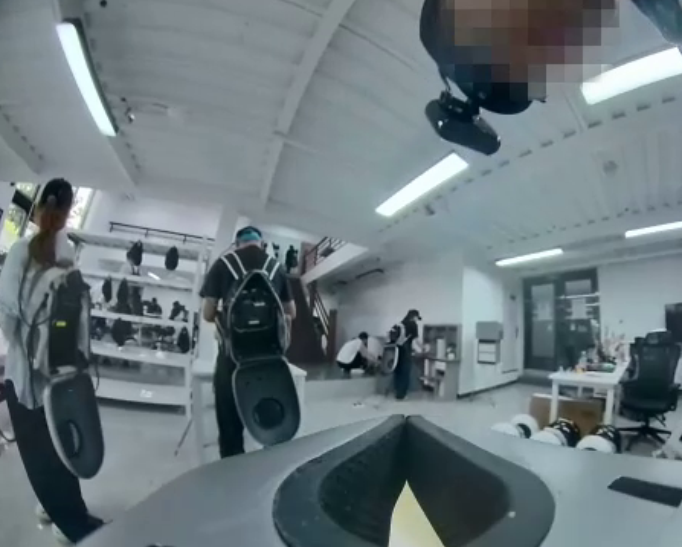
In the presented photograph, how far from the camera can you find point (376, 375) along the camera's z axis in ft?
12.248

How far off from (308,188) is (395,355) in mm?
2690

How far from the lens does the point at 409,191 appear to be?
2.151 meters

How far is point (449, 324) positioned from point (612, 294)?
11.730ft

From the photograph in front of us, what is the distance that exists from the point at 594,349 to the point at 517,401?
159.4 centimetres

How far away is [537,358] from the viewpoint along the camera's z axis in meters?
3.695

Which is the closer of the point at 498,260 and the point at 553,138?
the point at 553,138

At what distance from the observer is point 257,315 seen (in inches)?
47.94

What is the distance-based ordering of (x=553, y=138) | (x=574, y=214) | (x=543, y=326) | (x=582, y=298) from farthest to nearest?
(x=543, y=326) > (x=582, y=298) > (x=574, y=214) > (x=553, y=138)

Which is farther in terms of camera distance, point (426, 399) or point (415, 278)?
point (415, 278)

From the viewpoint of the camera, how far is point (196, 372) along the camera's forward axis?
1366 millimetres

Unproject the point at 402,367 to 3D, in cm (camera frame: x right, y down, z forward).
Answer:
(91.0, 146.5, 330.4)

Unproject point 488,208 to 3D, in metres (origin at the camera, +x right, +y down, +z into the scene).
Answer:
(1.981, -0.963, 2.729)

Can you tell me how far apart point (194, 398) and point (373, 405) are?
2.386 meters

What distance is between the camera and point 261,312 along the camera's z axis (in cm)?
123.3

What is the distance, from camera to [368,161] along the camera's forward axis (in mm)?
2386

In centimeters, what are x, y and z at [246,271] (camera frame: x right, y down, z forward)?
(-52.7, -1.9, 130.2)

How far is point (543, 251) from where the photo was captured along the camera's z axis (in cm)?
264.2

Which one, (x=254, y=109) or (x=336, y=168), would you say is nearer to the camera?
(x=254, y=109)

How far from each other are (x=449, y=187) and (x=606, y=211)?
93.01 inches

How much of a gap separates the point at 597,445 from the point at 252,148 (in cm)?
389.5

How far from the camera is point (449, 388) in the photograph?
308.8 centimetres

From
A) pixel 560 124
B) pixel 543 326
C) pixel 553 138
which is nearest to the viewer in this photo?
pixel 560 124
